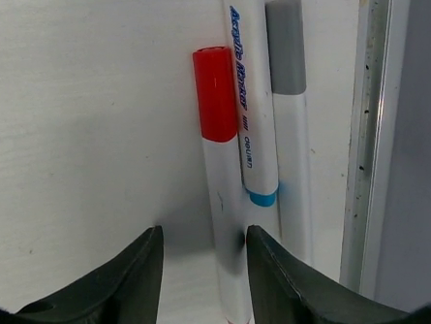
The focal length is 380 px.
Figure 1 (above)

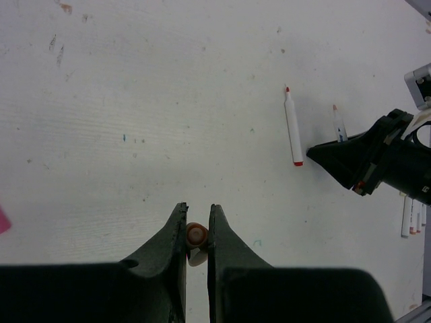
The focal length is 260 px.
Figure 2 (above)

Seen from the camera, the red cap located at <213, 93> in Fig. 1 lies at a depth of 12.8 cm.
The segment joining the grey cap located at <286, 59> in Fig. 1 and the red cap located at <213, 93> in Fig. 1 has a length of 2.7 cm.
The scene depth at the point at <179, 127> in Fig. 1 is 13.7 cm.
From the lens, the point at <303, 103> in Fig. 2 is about 38.6 cm away.
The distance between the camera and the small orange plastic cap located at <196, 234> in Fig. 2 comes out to 11.7 cm.
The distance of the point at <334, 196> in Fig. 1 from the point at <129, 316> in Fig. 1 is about 11.0 cm.
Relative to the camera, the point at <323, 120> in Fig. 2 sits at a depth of 41.4 cm.
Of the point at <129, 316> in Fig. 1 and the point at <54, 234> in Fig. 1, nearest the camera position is the point at <129, 316> in Fig. 1.
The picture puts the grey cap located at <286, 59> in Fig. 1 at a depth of 13.1 cm.
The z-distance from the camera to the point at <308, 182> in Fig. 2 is 39.9 cm.
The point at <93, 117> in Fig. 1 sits 12.8 cm from the camera.
